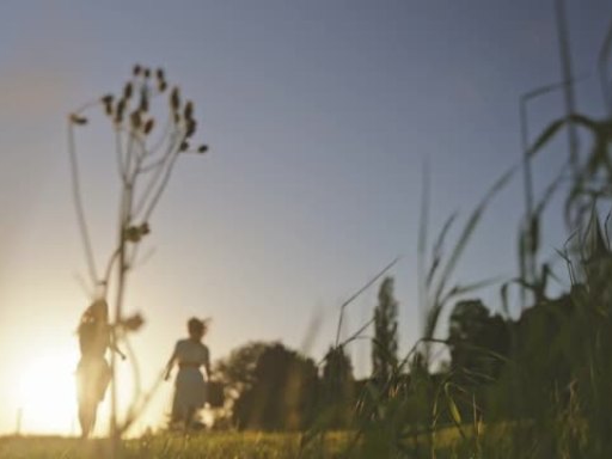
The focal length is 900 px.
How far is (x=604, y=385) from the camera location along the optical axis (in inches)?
63.3

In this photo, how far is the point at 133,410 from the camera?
6.43ft

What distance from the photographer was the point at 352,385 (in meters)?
2.37

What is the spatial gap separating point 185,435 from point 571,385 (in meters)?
2.95

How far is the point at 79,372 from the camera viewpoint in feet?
35.7

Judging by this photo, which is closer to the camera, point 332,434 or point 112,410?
point 112,410

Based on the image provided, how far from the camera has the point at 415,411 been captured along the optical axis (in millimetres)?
2142

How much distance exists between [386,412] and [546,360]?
0.59 metres

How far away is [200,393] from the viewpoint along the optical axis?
13623 mm

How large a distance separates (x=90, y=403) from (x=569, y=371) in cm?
231

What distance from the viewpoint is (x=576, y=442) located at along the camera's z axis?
1.90m

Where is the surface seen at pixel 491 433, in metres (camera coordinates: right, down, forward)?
(0.40, 0.44, 1.95)

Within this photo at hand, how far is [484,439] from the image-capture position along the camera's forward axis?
195 centimetres

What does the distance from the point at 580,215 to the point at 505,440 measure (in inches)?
34.4

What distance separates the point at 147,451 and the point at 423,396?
2347 millimetres

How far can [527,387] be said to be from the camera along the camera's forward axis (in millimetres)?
1667

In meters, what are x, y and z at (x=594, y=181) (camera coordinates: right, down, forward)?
(0.52, -0.09, 1.63)

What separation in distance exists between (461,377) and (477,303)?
959mm

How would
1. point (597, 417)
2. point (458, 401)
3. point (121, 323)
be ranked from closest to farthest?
point (597, 417), point (121, 323), point (458, 401)

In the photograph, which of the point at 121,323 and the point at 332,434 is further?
the point at 332,434

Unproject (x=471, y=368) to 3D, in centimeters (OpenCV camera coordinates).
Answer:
(54, 45, 293)

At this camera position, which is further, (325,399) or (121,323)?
(325,399)

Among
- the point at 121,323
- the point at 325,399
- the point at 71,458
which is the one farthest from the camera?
the point at 71,458
